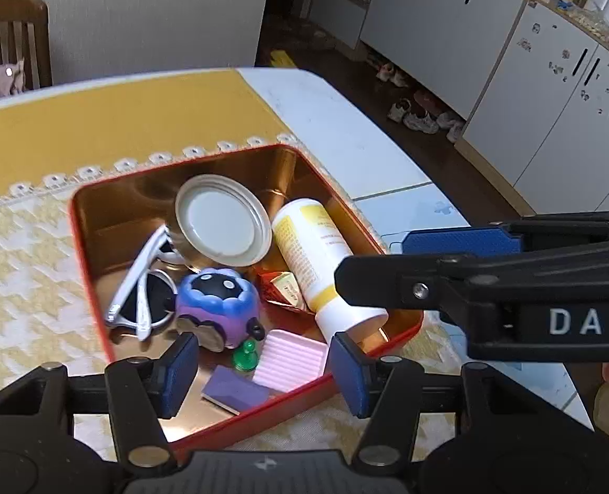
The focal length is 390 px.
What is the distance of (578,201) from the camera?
4.911ft

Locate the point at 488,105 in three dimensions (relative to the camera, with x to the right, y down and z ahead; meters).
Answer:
(0.955, -0.716, 1.765)

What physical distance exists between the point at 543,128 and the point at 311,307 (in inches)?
71.57

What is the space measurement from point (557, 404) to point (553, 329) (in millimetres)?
313

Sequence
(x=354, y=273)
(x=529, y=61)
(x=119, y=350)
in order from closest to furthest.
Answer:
(x=354, y=273) < (x=119, y=350) < (x=529, y=61)

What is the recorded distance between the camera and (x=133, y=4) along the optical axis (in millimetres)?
888

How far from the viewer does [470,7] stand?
5.319 ft

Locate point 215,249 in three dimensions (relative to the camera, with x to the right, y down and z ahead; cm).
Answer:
(-6.0, 0.2, 26.0)

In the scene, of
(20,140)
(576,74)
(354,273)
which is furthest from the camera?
(576,74)

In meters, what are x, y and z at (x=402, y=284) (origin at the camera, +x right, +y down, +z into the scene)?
(0.033, 0.012, 0.129)

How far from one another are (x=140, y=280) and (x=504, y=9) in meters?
2.03

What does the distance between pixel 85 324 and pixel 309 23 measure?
2.97 meters

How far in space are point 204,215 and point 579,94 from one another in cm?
180.6

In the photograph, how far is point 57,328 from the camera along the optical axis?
0.753ft

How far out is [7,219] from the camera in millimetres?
268

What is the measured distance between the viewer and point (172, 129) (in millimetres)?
388

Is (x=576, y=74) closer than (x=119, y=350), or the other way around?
(x=119, y=350)

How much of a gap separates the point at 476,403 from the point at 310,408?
7.25 inches

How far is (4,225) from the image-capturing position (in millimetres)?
263

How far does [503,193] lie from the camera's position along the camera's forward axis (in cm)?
185.3

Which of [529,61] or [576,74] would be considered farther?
[529,61]

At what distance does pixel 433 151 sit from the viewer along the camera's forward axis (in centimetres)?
194.5
